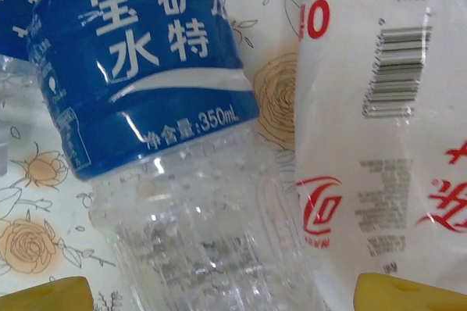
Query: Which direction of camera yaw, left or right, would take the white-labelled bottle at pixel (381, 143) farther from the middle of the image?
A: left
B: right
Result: A
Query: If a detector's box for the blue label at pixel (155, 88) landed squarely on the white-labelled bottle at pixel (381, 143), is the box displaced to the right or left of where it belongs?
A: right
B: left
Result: A
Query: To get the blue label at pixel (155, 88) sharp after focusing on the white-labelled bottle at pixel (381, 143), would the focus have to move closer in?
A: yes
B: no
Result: A
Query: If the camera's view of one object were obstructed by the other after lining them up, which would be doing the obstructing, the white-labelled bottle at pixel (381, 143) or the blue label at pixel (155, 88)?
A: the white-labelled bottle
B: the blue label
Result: B
